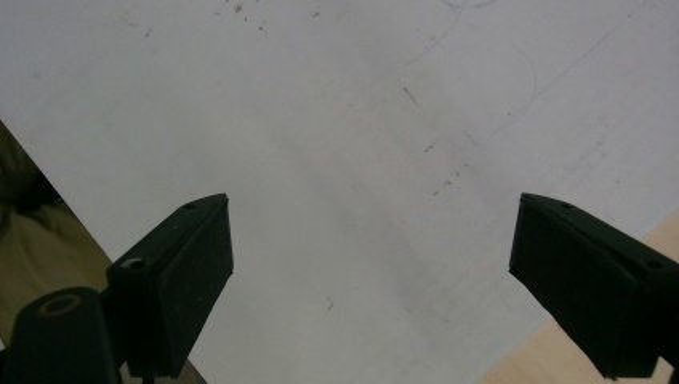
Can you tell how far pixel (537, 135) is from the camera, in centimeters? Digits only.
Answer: 24.5
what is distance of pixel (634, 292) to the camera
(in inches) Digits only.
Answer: 2.4
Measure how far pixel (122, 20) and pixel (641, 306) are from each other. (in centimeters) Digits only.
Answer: 32.2
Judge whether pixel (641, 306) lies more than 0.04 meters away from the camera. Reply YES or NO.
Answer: YES
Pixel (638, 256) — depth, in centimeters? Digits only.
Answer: 6.4
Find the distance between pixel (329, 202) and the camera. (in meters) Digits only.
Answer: 0.244
